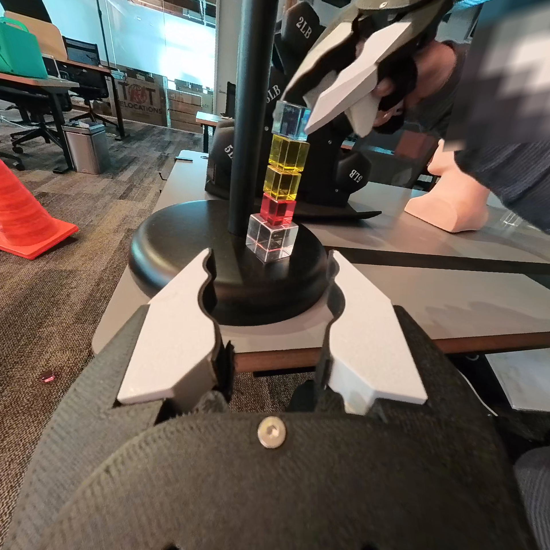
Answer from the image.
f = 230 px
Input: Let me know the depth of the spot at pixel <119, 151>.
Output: roughly 305.8 centimetres
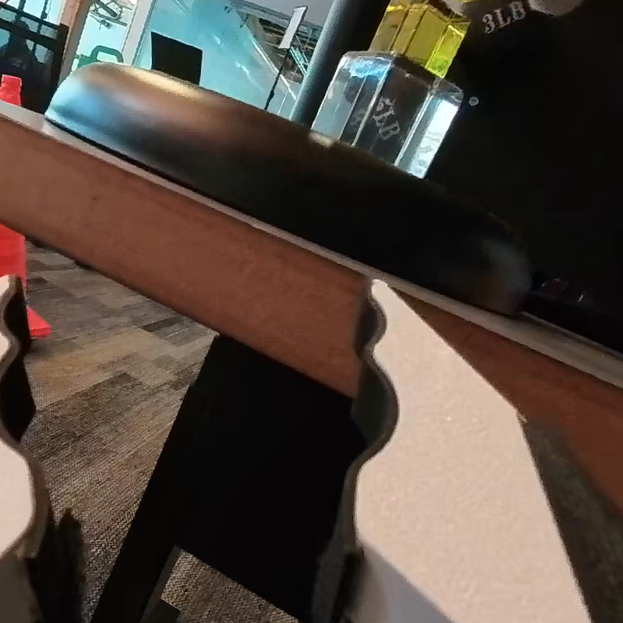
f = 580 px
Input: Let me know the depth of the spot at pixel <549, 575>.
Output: roughly 7.3 centimetres
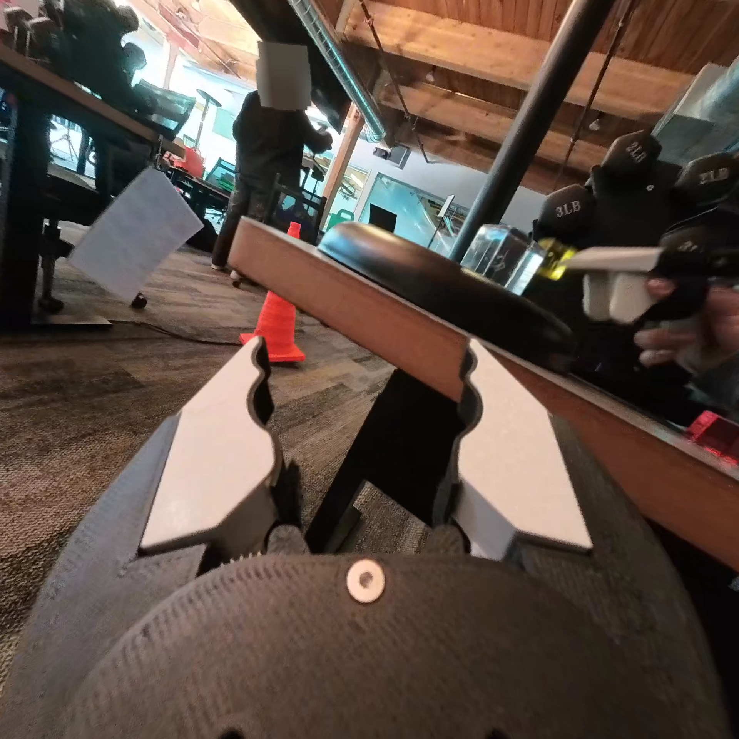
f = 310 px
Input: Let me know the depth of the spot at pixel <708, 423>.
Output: roughly 22.3 centimetres
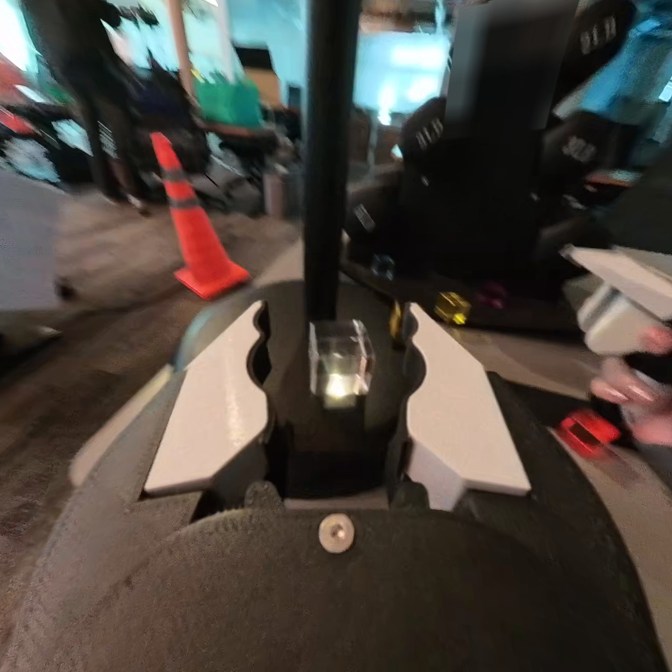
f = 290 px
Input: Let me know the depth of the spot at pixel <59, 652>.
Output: roughly 4.2 centimetres
